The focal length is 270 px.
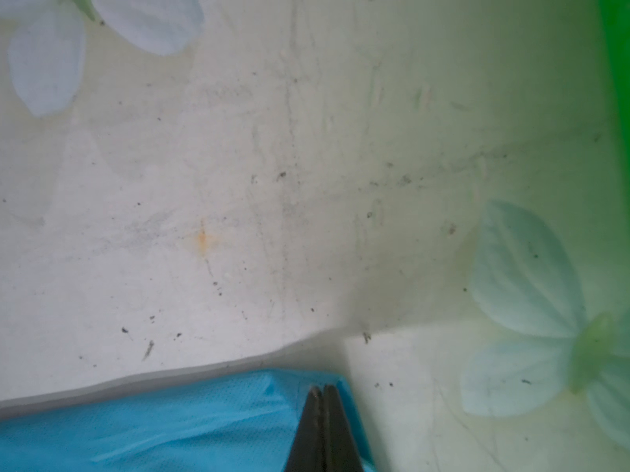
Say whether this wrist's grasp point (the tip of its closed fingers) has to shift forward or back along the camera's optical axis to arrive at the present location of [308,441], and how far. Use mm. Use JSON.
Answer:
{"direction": "back", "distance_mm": 27}

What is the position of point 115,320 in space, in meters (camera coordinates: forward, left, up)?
(0.126, 0.094, -0.038)

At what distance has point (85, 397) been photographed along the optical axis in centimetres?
13.5

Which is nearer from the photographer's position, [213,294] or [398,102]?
[398,102]

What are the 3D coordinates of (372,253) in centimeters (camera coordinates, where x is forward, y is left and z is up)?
(10.4, -2.3, -0.7)

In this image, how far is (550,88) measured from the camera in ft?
0.291

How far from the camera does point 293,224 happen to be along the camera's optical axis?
0.108 m

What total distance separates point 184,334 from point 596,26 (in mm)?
186

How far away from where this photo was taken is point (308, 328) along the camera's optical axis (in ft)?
0.369

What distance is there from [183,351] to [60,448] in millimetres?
86

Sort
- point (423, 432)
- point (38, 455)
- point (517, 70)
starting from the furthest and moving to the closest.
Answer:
point (38, 455) → point (423, 432) → point (517, 70)

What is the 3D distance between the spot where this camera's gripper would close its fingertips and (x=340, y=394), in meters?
0.025

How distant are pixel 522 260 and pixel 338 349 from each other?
0.259 feet

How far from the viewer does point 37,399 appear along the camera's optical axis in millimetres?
140

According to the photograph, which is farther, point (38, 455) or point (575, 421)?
point (38, 455)

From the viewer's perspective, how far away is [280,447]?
11.8cm

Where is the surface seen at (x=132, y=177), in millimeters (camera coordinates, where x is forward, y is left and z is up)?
(116, 77, 23)

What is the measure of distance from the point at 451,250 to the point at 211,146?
10.2cm

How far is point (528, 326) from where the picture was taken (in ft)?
0.324

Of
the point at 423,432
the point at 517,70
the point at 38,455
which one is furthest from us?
the point at 38,455

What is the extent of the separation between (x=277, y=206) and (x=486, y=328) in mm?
95

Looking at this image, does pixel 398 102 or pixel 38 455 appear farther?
pixel 38 455

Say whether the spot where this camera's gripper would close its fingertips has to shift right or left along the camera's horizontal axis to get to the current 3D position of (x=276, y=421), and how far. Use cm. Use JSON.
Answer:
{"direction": "left", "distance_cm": 1.9}

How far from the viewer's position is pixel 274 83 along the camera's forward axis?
0.102 m

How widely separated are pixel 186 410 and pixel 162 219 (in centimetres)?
8.2

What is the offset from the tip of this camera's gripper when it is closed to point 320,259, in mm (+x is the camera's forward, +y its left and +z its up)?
(16, 0, 46)

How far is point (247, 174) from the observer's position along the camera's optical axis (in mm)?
108
